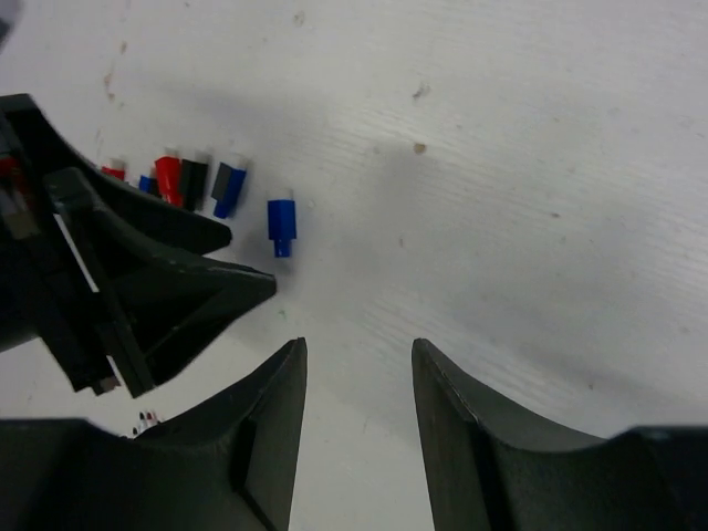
What depth does the camera see the spot at pixel <516, 384> at? (Unit: cm) A rough figure will do. 20 centimetres
What depth does the camera see the spot at pixel <470, 340> at? (Unit: cm) A rough figure will do. 21 centimetres
What depth does the camera see the spot at pixel <183, 470> at? (Unit: cm) A rough figure will do. 5 centimetres
What depth does the camera see the spot at pixel <551, 276> at? (Unit: cm) A rough figure will do. 19 centimetres
What depth does the camera see the spot at pixel <229, 350> at? (Unit: cm) A rough figure will do. 29 centimetres
